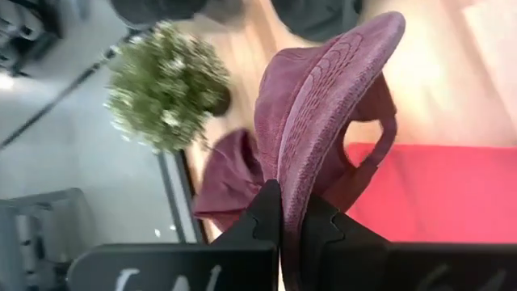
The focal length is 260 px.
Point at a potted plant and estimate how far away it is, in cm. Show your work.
Location: (170, 92)
Edges: (139, 138), (197, 38)
Size in pixels = sqrt((197 - 139)^2 + (138 - 38)^2) = 116 px
True size ≈ 17.3 cm
Distance = focal length * true size / size in pixels = 260 * 17.3 / 116 = 38.8 cm
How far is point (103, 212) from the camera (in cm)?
222.3
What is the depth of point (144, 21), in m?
0.494
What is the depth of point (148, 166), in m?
1.961
